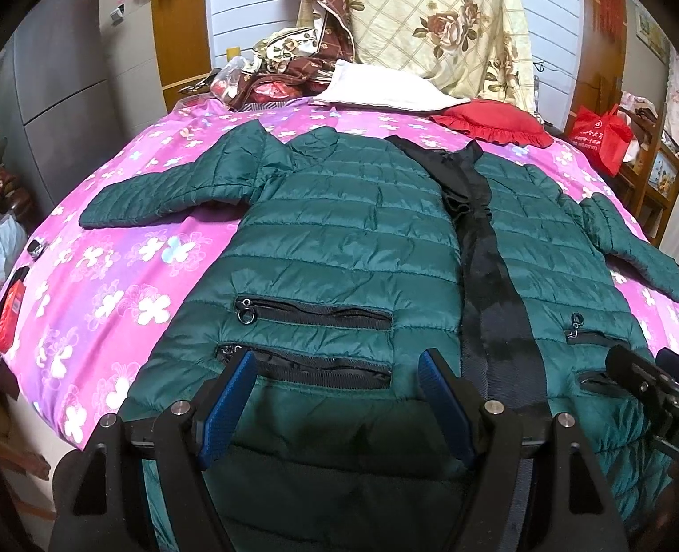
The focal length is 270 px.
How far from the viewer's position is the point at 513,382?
13.9 cm

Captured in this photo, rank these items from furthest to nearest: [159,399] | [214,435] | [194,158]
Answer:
[194,158] → [159,399] → [214,435]

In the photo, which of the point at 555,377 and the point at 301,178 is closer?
the point at 555,377

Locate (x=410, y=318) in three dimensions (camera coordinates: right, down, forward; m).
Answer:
(0.046, 0.028, 0.173)

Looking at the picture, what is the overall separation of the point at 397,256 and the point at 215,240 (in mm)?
196

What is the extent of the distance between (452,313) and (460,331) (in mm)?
14

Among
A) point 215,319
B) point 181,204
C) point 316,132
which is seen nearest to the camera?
point 215,319

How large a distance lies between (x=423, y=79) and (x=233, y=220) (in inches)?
31.65

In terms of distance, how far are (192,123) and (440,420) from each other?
0.819m

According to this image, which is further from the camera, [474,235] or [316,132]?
[316,132]

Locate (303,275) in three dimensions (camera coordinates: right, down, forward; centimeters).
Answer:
(-2.7, -0.1, 20.7)

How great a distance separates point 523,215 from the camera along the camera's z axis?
0.949 feet

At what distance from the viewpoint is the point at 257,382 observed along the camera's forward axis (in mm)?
145

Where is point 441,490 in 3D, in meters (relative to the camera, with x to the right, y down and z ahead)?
(0.049, 0.103, 0.094)

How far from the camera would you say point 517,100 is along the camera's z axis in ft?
2.206

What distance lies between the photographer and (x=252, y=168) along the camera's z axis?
29.3 centimetres

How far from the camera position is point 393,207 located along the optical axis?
274 millimetres

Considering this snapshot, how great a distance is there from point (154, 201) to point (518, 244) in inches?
17.61

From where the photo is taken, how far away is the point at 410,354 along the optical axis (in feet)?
0.503

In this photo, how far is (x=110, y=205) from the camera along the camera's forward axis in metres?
0.318

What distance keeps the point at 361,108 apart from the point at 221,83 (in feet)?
1.946

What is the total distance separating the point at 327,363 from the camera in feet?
0.512

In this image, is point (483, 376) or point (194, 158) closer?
point (483, 376)
